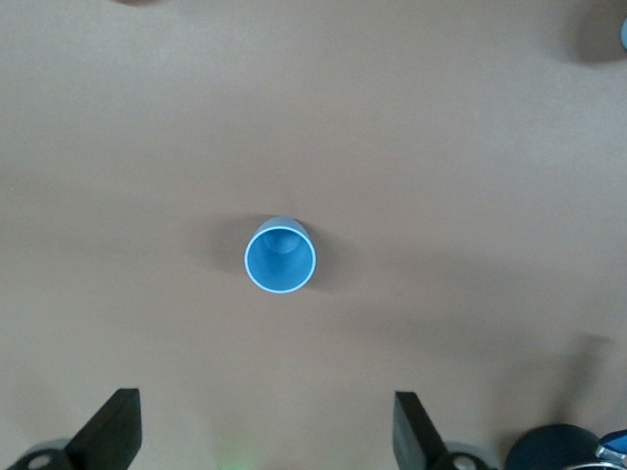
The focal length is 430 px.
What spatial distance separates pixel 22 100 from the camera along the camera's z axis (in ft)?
1.767

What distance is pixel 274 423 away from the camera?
0.656 m

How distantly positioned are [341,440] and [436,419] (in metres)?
0.148

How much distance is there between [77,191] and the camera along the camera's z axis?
1.863ft

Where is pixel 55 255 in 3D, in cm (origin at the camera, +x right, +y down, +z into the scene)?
(-36.5, 2.8, 59.1)

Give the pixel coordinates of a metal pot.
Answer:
[575,467]

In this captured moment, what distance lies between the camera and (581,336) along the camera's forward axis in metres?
0.610

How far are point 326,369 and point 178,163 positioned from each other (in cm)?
35.8

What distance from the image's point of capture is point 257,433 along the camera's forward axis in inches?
26.03

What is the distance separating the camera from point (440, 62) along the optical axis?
52.2 cm

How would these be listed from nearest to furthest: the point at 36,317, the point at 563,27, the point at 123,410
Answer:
the point at 123,410 < the point at 563,27 < the point at 36,317

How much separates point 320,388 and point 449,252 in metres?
0.274

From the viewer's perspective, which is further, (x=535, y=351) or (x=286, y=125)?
(x=535, y=351)

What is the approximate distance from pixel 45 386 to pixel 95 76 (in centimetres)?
47.3

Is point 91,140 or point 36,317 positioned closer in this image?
point 91,140

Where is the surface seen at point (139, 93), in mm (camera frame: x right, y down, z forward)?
(-219, -177, 535)

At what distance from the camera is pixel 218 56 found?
0.523 m

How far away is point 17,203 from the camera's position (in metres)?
0.573
